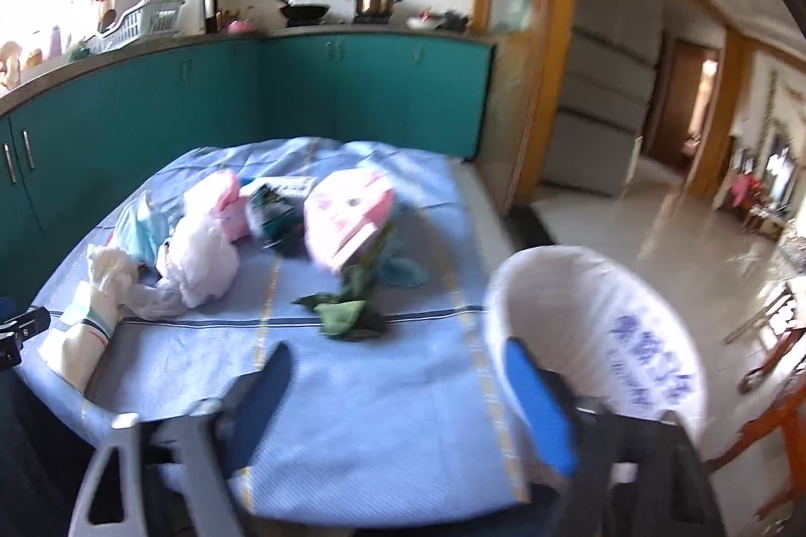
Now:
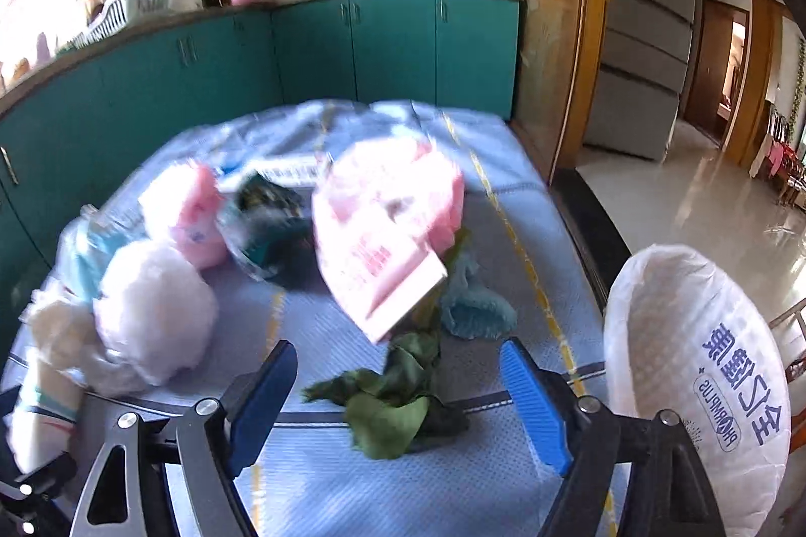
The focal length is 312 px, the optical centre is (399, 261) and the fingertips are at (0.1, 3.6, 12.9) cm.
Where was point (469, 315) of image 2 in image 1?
[393, 272]
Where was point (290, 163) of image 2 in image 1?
[285, 182]
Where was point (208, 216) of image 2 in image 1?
[234, 207]
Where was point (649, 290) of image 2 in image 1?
[548, 281]
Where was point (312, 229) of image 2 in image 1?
[303, 217]
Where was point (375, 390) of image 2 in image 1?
[334, 300]
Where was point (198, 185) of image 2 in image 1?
[229, 187]
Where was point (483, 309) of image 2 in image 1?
[404, 269]
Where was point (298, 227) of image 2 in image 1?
[296, 216]
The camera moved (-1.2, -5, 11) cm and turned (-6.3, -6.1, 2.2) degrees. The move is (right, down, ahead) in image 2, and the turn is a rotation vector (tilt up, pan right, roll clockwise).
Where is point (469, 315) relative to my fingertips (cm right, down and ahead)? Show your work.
Same point in image 1: (393, 272)
Lens distortion: small
Without the rotation = (393, 272) rotated by (6.3, 6.1, -2.2) degrees = (426, 237)
Parallax in y = 237 − 315 = -78 px
Pixels from centre = 237 − 261 = -24 px
Depth = (focal length × move down − pixels from centre × move ahead) ÷ parallax = (312 × (-5) − (-24) × 11) ÷ (-78) = (-1560 − (-264)) ÷ (-78) = -1296 ÷ (-78) = 16.6 cm
Right of the camera = (x − centre x) × depth ÷ focal length = (469 − 399) × 16.6 ÷ 312 = 3.7 cm
Down from the camera = (y − centre y) × depth ÷ focal length = (315 − 261) × 16.6 ÷ 312 = 2.9 cm
From the fingertips = (right, down, depth) − fingertips = (3.7, 2.9, 16.6) − (0.1, 3.6, 12.9) = (3.6, -0.7, 3.7) cm
Between the fingers? no
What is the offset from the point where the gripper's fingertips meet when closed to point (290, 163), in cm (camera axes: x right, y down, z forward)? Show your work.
Same point in image 1: (285, 182)
Lens distortion: too large to triangulate
Estimated depth ≈ 24.5 cm
Right of the camera ≈ -9.3 cm
Down from the camera ≈ -8.3 cm
From the fingertips = (right, down, depth) − fingertips = (-9.3, -8.3, 24.5) − (0.1, 3.6, 12.9) = (-9.4, -11.9, 11.6) cm
Between the fingers? no
